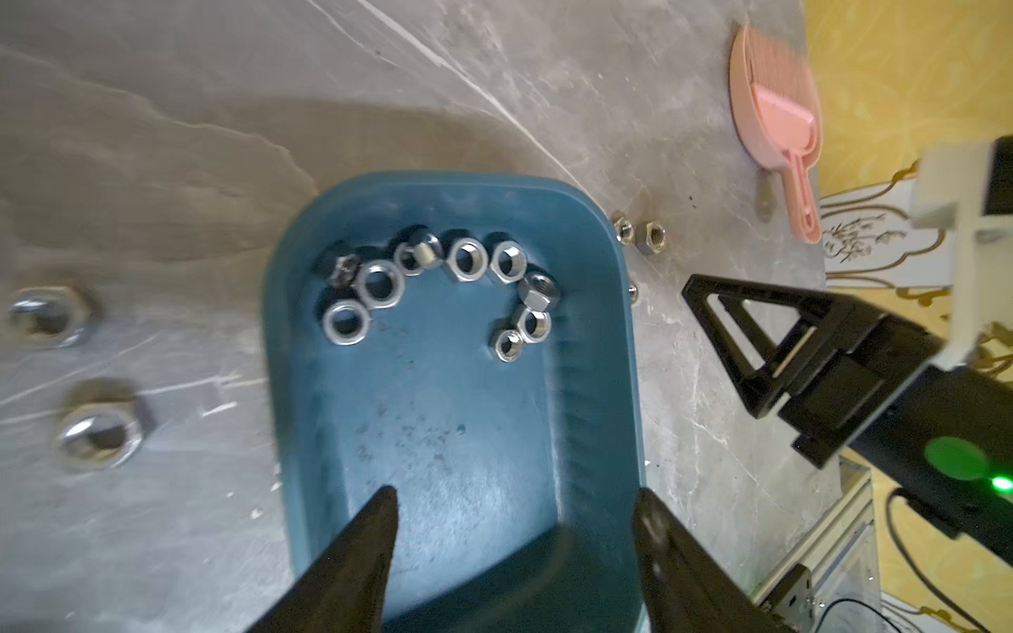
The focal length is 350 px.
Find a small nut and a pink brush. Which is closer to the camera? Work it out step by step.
Small nut: at (529, 322), depth ≈ 23.3 cm
Pink brush: at (775, 102), depth ≈ 35.0 cm
Comparison: 23.3 < 35.0
Answer: small nut
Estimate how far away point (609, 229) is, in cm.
18.4
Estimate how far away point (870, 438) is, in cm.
16.1
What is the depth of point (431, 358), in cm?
20.3
